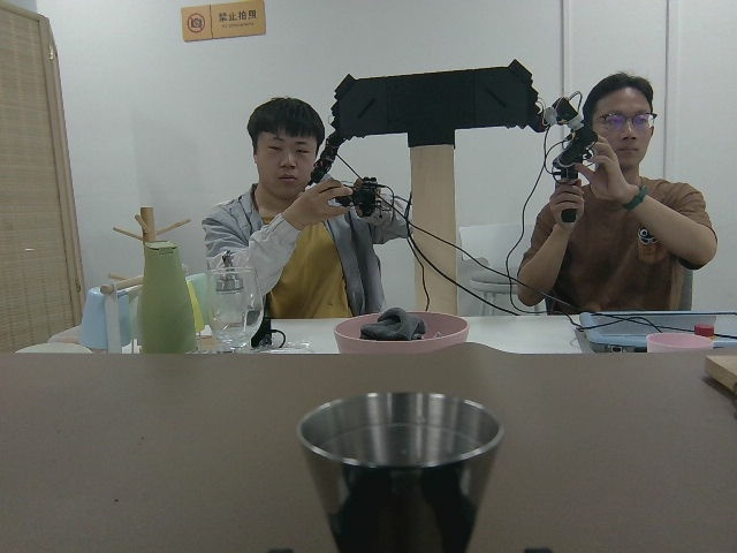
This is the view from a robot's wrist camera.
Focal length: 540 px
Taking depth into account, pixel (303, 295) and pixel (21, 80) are one hundred nineteen centimetres apart.
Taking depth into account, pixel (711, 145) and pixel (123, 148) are two hundred sixty-eight centimetres apart.
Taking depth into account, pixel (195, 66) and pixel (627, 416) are two hundred sixty centimetres apart.
